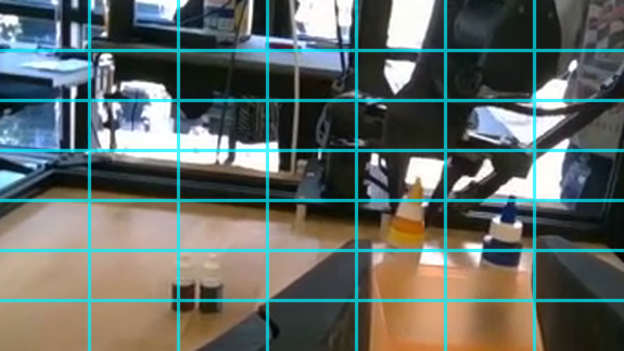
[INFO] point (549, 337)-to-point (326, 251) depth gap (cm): 56.9
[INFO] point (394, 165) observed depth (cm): 52.4
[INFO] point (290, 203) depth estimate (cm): 76.6
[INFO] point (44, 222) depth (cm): 66.9
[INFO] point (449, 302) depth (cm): 55.6
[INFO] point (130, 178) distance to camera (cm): 78.3
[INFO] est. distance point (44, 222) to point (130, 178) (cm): 13.5
